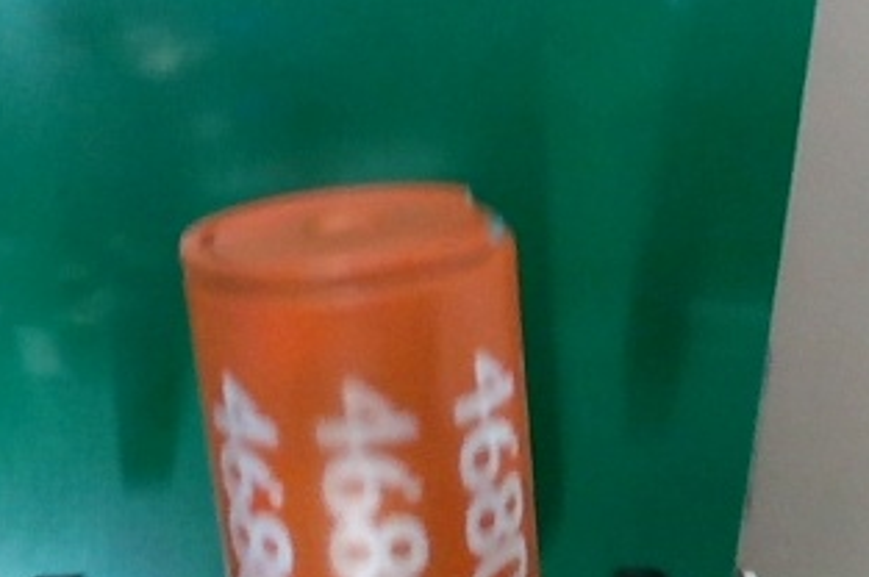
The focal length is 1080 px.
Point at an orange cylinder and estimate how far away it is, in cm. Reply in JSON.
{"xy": [353, 312], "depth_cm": 12.7}
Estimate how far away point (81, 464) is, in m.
0.169
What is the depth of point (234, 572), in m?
0.145
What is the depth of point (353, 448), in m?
0.130
